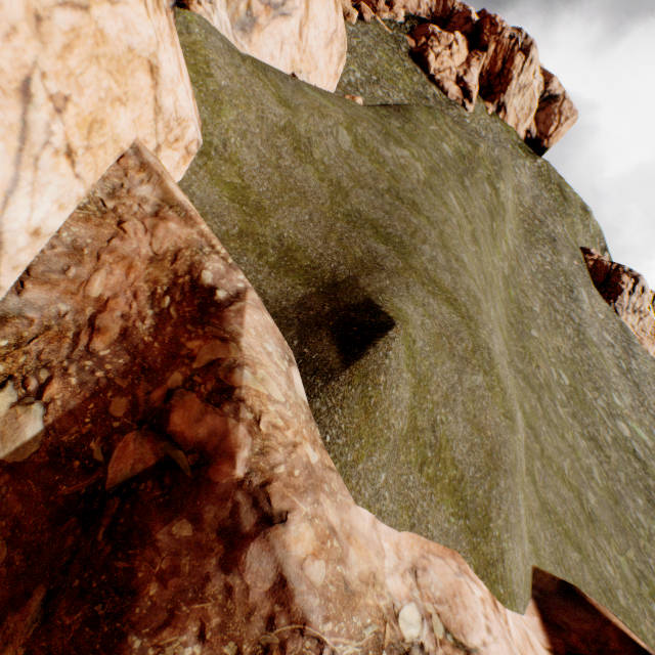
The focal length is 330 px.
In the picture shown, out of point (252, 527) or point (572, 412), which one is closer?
point (252, 527)

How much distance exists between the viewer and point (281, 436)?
14.4 feet

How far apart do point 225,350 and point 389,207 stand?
367 inches

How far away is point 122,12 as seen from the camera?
458 centimetres

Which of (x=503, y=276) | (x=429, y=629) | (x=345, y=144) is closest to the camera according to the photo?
(x=429, y=629)

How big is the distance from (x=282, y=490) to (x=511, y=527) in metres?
7.01

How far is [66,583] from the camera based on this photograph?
3352 millimetres

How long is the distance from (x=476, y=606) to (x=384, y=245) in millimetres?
8637

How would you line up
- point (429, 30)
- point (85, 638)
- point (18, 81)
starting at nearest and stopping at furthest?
point (85, 638) → point (18, 81) → point (429, 30)

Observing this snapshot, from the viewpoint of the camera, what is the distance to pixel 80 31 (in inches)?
160

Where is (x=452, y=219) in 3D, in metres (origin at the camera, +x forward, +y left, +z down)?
(14.90, -5.70, -4.91)

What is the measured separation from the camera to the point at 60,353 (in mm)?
4469

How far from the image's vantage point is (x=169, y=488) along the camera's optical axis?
363cm

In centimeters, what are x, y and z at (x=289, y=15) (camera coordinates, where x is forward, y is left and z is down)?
(1371, 161, -1305)

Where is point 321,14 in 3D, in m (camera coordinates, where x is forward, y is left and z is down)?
(15.52, 0.27, -14.81)

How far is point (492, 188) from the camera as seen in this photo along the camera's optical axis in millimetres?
24922

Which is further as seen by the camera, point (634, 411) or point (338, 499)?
point (634, 411)

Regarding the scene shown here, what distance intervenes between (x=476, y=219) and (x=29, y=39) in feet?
65.8

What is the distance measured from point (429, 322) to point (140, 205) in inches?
269

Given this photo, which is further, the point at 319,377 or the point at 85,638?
the point at 319,377

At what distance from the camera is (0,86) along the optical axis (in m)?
3.41

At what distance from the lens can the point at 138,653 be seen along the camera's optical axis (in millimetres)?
3082

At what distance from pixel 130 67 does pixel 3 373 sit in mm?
4862
